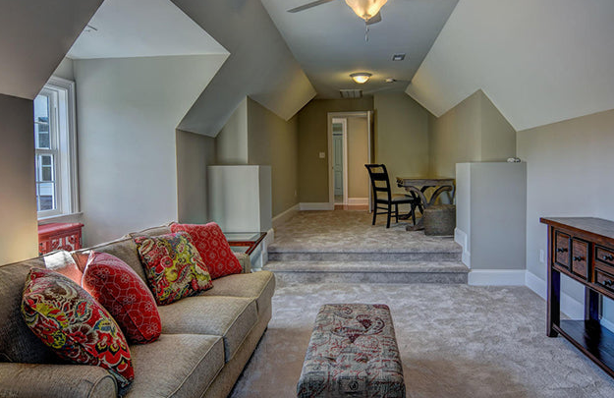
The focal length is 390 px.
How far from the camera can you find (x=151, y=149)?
3876 mm

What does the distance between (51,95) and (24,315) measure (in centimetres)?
296

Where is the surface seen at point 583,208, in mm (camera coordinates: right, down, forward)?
(2219, 79, 2966)

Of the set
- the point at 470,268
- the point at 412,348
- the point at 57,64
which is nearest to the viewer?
the point at 57,64

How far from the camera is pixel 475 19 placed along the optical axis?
3208 millimetres

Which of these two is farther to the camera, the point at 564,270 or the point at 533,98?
the point at 533,98

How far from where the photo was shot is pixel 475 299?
146 inches

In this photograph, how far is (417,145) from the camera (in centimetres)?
754

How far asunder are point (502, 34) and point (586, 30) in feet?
2.93

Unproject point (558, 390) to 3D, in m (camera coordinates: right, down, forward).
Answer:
(1.43, 1.09, 2.16)

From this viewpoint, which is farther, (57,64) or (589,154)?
(589,154)

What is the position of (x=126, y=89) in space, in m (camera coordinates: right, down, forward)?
(-1.72, -1.05, 3.79)

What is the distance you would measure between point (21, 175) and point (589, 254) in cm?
331

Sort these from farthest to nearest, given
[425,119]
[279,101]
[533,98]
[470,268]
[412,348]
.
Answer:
[425,119], [279,101], [470,268], [533,98], [412,348]

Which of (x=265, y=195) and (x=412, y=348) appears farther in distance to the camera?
(x=265, y=195)

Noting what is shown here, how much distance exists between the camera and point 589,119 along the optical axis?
2845 mm

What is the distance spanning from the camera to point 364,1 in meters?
2.67

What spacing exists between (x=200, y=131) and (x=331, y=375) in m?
3.39

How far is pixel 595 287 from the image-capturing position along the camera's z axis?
220 cm

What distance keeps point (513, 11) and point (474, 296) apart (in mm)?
2604

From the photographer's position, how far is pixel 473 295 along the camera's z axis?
3829mm

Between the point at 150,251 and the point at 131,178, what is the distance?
5.83 feet

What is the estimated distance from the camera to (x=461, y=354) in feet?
8.62
